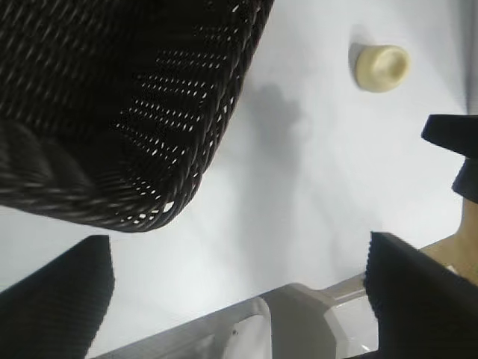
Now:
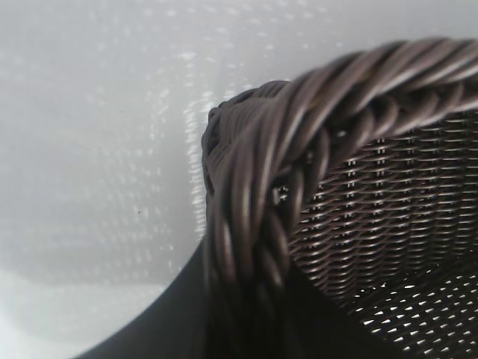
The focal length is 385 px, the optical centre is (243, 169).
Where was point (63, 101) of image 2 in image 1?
out of view
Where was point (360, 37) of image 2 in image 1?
out of view
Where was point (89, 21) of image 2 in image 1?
out of view
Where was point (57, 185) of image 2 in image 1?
out of view
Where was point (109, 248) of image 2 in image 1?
out of view
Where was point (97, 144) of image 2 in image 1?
out of view
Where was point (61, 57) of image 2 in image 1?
out of view
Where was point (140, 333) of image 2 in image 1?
on the gripper
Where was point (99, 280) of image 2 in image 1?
out of view
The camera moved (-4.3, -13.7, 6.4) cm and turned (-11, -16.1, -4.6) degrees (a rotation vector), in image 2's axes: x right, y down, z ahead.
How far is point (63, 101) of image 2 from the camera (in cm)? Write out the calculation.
Same point in image 1: out of view, so can't triangulate
Depth by eye ≈ 18.1 cm
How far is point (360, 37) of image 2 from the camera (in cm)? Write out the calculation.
Same point in image 1: out of view, so can't triangulate
Depth by eye ≈ 23.3 cm
